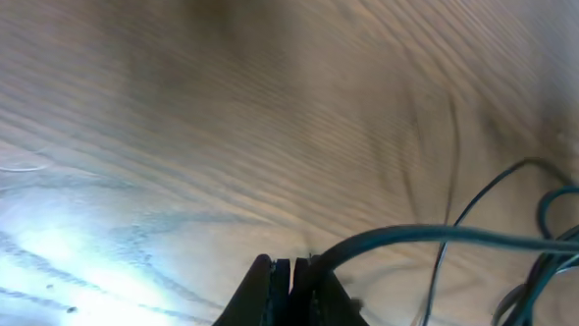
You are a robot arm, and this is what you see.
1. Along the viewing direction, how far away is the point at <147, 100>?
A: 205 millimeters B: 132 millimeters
A
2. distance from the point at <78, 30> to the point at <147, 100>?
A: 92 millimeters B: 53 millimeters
B
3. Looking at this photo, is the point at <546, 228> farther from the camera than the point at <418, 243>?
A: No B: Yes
B
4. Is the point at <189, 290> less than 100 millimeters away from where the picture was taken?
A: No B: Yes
A
